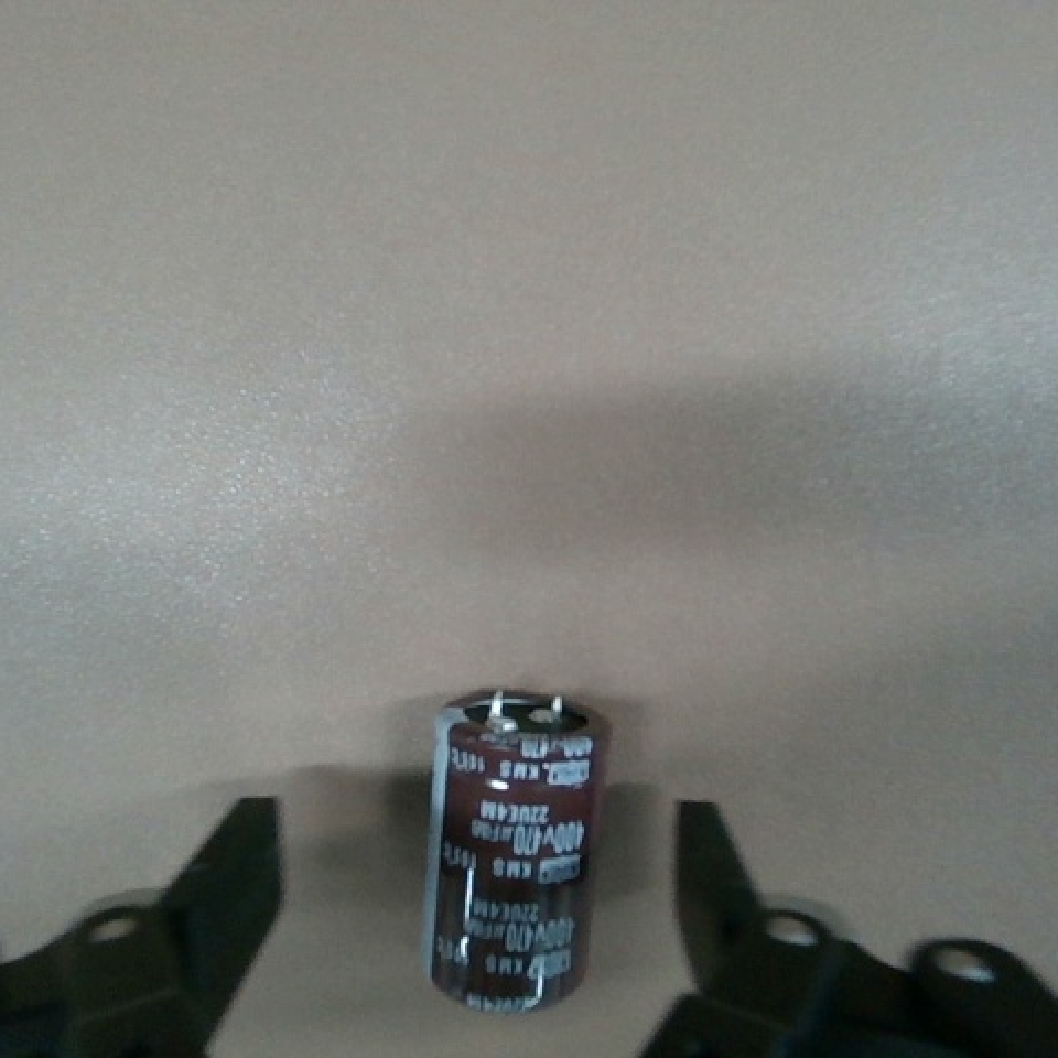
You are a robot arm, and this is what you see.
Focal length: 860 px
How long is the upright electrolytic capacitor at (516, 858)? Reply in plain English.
2.0 inches, roughly.
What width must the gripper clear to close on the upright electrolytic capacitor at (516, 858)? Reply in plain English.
That'd be about 1.1 inches.
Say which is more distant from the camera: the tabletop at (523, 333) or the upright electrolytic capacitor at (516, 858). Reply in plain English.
The tabletop, I'd say.
